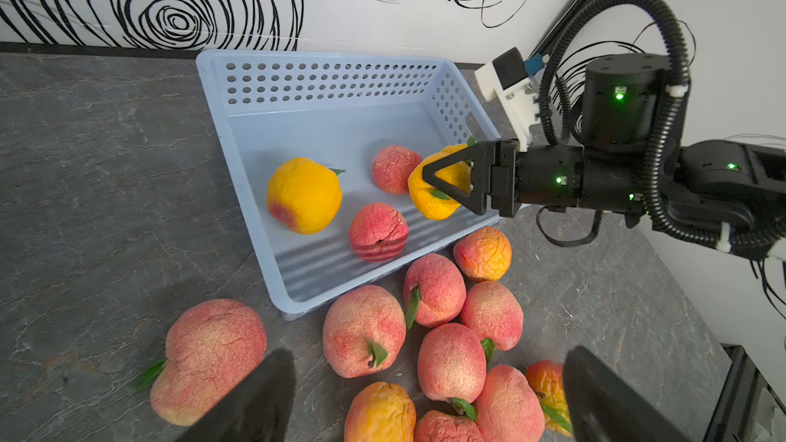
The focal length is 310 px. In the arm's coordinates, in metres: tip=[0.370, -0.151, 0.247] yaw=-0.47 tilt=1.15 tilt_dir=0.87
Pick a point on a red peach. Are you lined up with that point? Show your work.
Red peach: pixel (215, 345)
Spot straight below the gripper: (303, 404)
Gap right in the picture ≈ -0.074 m
Gap up in the picture ≈ 0.029 m
Picture right, in the arm's axes = (cos(yaw), sin(yaw)) = (cos(-0.47), sin(-0.47)) = (0.892, -0.453)
Picture up, in the arm's axes = (-sin(yaw), cos(yaw)) = (0.453, 0.892)
Move = gap right · picture right + gap up · picture up = -0.074 · (0.892, -0.453) + 0.029 · (0.453, 0.892) = (-0.053, 0.059) m
Target = tip + move = (0.370, -0.151) + (-0.053, 0.059) = (0.317, -0.092) m
Length of the move = √((-0.053)² + 0.059²) = 0.079 m
Lined up (within 0.02 m)? 0.079 ≥ 0.02, so no
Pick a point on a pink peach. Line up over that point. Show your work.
Pink peach: pixel (379, 230)
Spot straight below the gripper: (303, 404)
Gap right in the picture ≈ 0.037 m
Gap up in the picture ≈ 0.139 m
Picture right, in the arm's axes = (cos(yaw), sin(yaw)) = (cos(-0.47), sin(-0.47)) = (0.892, -0.453)
Picture up, in the arm's axes = (-sin(yaw), cos(yaw)) = (0.453, 0.892)
Move = gap right · picture right + gap up · picture up = 0.037 · (0.892, -0.453) + 0.139 · (0.453, 0.892) = (0.096, 0.107) m
Target = tip + move = (0.370, -0.151) + (0.096, 0.107) = (0.466, -0.044) m
Length of the move = √(0.096² + 0.107²) = 0.144 m
Lined up to begin with (within 0.02 m)? 0.144 ≥ 0.02, so no
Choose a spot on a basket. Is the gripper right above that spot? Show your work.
Basket: pixel (326, 108)
Spot straight below the gripper: (303, 404)
Gap right in the picture ≈ -0.041 m (as if seen from straight overhead; perspective puts the point's pixel right of the landing spot)
Gap up in the picture ≈ 0.324 m
Picture right, in the arm's axes = (cos(yaw), sin(yaw)) = (cos(-0.47), sin(-0.47)) = (0.892, -0.453)
Picture up, in the arm's axes = (-sin(yaw), cos(yaw)) = (0.453, 0.892)
Move = gap right · picture right + gap up · picture up = -0.041 · (0.892, -0.453) + 0.324 · (0.453, 0.892) = (0.110, 0.308) m
Target = tip + move = (0.370, -0.151) + (0.110, 0.308) = (0.480, 0.157) m
Length of the move = √(0.110² + 0.308²) = 0.327 m
Lined up (within 0.02 m)? 0.327 ≥ 0.02, so no
